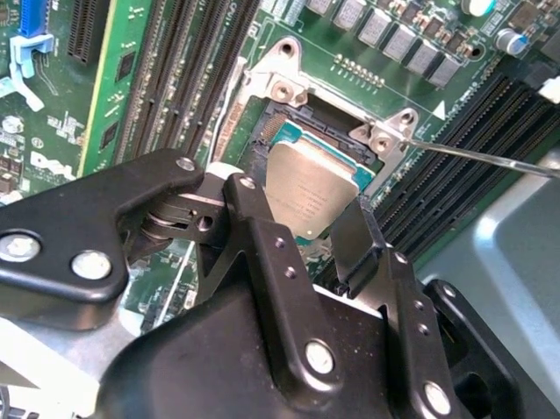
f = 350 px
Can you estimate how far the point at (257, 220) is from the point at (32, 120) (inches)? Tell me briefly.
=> Roughly 5.0 inches.
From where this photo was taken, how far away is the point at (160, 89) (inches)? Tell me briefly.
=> Around 5.3 inches.
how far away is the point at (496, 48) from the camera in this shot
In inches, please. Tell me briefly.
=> Approximately 4.9 inches.
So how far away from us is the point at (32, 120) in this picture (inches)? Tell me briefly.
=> Its depth is about 5.9 inches.
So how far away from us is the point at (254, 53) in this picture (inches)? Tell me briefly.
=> 5.1 inches, roughly.
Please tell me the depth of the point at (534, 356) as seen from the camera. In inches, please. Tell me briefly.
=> 4.9 inches from the camera.
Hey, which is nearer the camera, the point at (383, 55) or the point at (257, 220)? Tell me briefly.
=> The point at (257, 220) is nearer.
